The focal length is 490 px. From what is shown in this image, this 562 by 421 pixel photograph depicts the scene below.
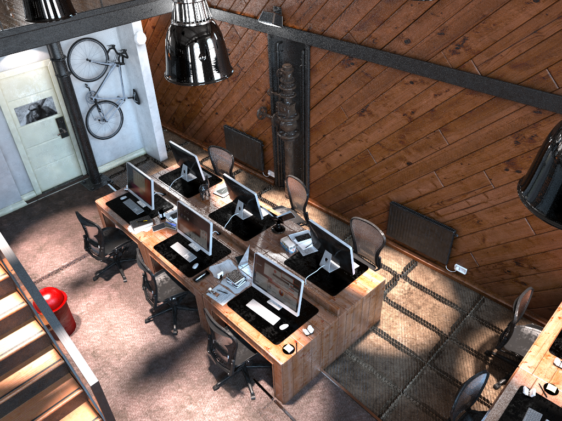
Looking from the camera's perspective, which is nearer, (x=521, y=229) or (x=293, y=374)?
(x=293, y=374)

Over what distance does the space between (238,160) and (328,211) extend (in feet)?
7.58

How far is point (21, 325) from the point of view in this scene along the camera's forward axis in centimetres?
496

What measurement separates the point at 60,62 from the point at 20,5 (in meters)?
1.63

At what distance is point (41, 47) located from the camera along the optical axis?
7.91 meters

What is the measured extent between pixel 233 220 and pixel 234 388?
231 cm

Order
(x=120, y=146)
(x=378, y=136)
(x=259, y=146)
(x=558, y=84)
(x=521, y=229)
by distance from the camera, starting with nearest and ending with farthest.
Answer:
(x=558, y=84), (x=521, y=229), (x=378, y=136), (x=259, y=146), (x=120, y=146)

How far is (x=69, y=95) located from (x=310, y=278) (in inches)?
203

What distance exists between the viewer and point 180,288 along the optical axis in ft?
20.4

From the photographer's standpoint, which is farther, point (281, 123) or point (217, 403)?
point (281, 123)

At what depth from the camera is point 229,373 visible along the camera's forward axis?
521 cm

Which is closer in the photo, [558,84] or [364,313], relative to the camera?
[558,84]

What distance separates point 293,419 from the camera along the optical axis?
17.1 feet

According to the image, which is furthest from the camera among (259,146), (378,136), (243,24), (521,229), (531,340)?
(259,146)

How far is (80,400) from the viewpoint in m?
4.93

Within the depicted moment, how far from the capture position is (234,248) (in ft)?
21.0

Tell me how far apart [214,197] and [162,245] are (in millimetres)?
1239

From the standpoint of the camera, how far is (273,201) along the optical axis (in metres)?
8.47

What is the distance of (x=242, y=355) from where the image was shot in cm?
536

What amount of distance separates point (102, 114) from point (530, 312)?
7694mm

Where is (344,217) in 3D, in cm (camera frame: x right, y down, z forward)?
(104, 12, 790)

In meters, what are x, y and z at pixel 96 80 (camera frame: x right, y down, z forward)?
(-3.19, -2.25, 8.41)

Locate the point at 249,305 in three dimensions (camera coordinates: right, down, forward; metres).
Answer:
(-0.36, 1.09, 5.56)
